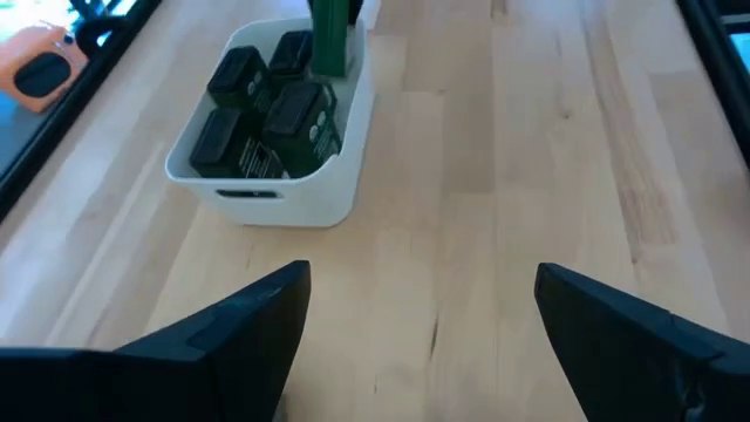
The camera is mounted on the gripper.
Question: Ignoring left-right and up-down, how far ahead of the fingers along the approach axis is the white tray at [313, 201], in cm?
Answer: around 18.3 cm

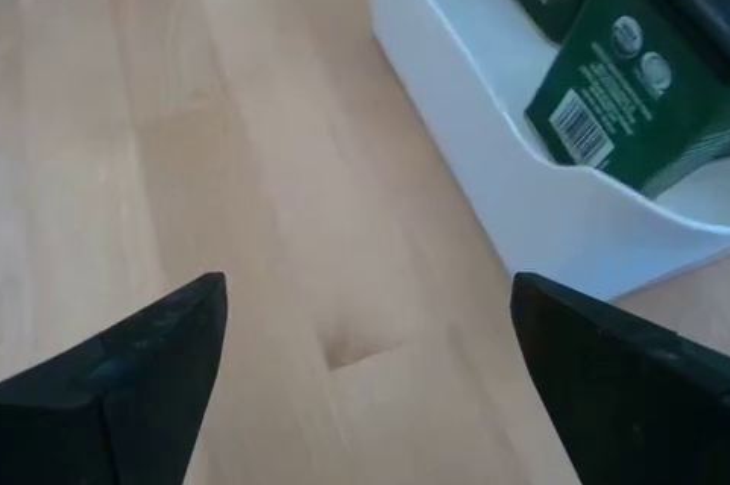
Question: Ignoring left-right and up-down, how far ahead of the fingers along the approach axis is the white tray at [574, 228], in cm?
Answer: around 3.1 cm

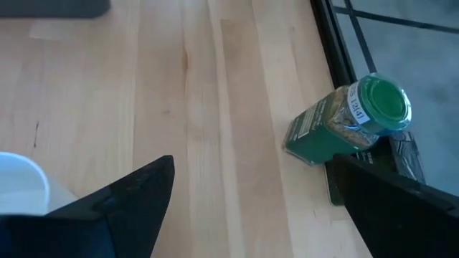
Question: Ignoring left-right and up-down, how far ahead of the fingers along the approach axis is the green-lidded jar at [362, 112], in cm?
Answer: around 5.9 cm

